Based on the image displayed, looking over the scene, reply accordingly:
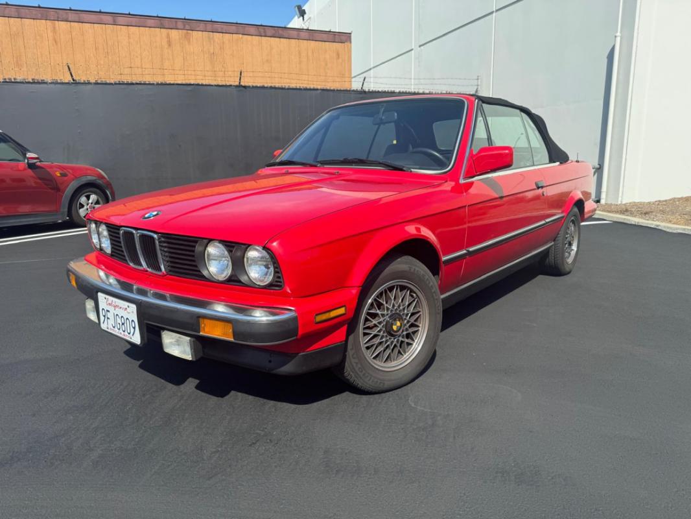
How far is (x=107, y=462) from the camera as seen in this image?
7.03ft

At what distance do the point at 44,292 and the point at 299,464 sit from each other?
3548mm

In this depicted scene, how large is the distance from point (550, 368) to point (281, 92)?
9.53 metres

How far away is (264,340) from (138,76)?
15540 mm

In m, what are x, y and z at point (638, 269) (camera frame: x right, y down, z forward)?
(3.07, 0.11, 5.26)

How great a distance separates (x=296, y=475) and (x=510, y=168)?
272cm

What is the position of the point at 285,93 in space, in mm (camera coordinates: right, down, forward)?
(-1326, -3661, 11125)

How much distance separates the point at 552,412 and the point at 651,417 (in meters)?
0.47

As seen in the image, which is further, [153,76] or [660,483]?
[153,76]

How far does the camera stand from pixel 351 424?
2.41 m

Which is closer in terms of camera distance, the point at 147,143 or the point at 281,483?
the point at 281,483

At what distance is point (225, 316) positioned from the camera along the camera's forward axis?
2.10m

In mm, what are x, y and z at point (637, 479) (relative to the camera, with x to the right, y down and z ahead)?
(1170, 881, 2016)

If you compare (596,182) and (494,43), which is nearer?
(596,182)

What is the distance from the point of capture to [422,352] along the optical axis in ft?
9.25

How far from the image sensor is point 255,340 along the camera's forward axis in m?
2.08

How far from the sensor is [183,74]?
1569 centimetres

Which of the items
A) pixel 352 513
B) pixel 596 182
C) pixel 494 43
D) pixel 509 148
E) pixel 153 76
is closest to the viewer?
pixel 352 513

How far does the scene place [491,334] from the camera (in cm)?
352

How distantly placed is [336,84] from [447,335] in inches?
611

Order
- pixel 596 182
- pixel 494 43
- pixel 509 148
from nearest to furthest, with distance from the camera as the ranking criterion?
pixel 509 148, pixel 596 182, pixel 494 43

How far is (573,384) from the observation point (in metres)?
2.81

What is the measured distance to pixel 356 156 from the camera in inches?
138
